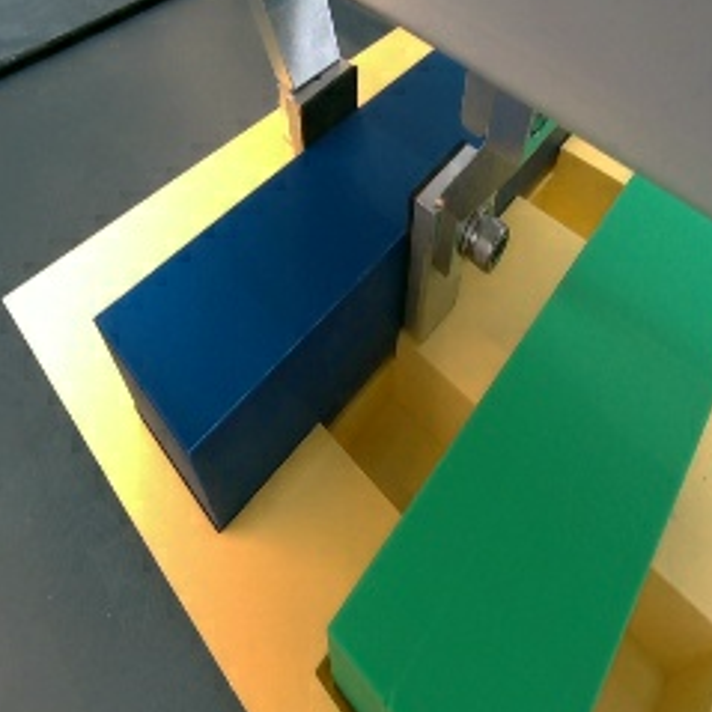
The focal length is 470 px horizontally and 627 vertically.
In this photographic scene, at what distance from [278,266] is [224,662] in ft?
0.22

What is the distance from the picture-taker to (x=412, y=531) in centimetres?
8.3

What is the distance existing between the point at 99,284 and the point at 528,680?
145 mm

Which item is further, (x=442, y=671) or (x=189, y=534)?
(x=189, y=534)

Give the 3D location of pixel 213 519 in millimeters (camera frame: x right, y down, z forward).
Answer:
(-33, 29, 108)

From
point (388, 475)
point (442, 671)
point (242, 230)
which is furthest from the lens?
point (388, 475)

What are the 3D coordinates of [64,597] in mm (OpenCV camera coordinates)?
(-98, 61, 153)

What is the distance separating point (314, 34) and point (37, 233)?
0.19m

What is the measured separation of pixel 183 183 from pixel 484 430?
0.13m

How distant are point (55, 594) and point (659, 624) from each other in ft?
0.59

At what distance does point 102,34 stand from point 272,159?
0.835ft

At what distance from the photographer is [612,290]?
0.363 ft

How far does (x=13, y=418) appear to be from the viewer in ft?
0.61

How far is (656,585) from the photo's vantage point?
11.0 cm

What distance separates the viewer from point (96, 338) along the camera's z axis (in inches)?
5.44

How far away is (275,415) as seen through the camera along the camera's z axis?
0.10 meters

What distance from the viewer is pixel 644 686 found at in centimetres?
12.1

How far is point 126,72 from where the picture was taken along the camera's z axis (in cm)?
31.4

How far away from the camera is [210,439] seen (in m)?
0.09

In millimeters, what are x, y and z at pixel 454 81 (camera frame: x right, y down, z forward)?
(31, -65, 147)

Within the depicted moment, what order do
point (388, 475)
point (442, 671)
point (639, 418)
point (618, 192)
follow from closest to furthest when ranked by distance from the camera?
point (442, 671) < point (639, 418) < point (388, 475) < point (618, 192)

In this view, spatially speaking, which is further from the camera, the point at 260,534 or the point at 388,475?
the point at 388,475

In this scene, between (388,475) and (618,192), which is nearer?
(388,475)
